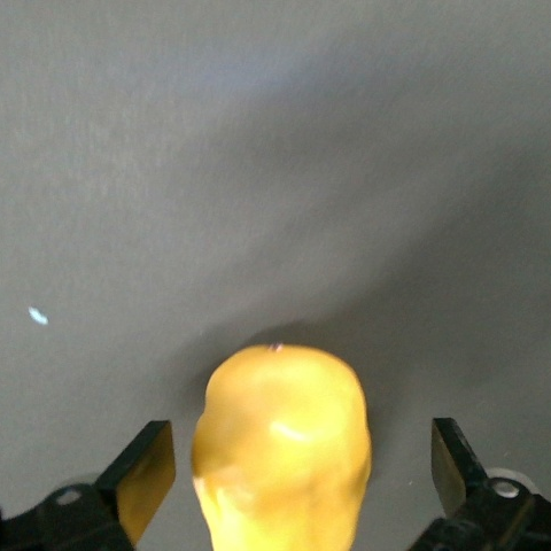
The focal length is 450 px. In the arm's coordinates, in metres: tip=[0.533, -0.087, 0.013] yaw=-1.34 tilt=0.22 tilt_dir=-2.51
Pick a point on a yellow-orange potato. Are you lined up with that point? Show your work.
Yellow-orange potato: at (284, 441)
Going straight down, the gripper lands at: (303, 448)
Offset right in the picture ~ -0.006 m
Offset up in the picture ~ 0.020 m
Picture right, in the arm's axes = (cos(yaw), sin(yaw)) = (cos(-1.34), sin(-1.34)) = (0.229, -0.973)
Picture up, in the arm's axes = (-sin(yaw), cos(yaw)) = (0.973, 0.229)
Move = offset right * picture right + offset up * picture up = -0.006 * (0.229, -0.973) + 0.020 * (0.973, 0.229) = (0.018, 0.010) m
Goal = tip + move = (0.533, -0.087) + (0.018, 0.010) = (0.551, -0.077) m
Distance to move = sqrt(0.018**2 + 0.010**2) = 0.021 m
Lined up (within 0.02 m)? 0.021 >= 0.02, so no
